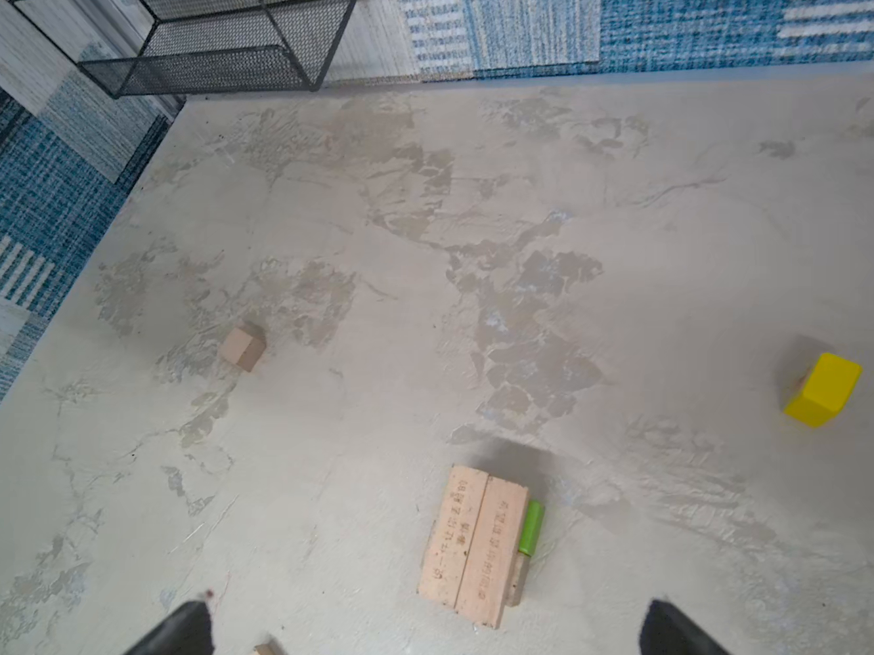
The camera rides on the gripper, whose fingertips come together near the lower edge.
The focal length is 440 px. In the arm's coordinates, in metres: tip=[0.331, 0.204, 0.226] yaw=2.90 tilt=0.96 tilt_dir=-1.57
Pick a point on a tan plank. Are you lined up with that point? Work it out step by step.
Tan plank: at (467, 480)
Spot straight below the gripper: (535, 617)
Gap right in the image ≈ -0.028 m
Gap up in the image ≈ 0.071 m
Image right, in the arm's axes = (cos(yaw), sin(yaw)) = (cos(2.90), sin(2.90)) = (-0.971, 0.239)
Image up, in the arm's axes = (-sin(yaw), cos(yaw)) = (-0.239, -0.971)
Move = gap right · image right + gap up · image up = -0.028 · (-0.971, 0.239) + 0.071 · (-0.239, -0.971) = (0.010, -0.076) m
Target = tip + move = (0.331, 0.204) + (0.010, -0.076) = (0.341, 0.128) m
Length of the move = √(0.010² + (-0.076)²) = 0.077 m
Lined up (within 0.02 m)? 0.077 ≥ 0.02, so no
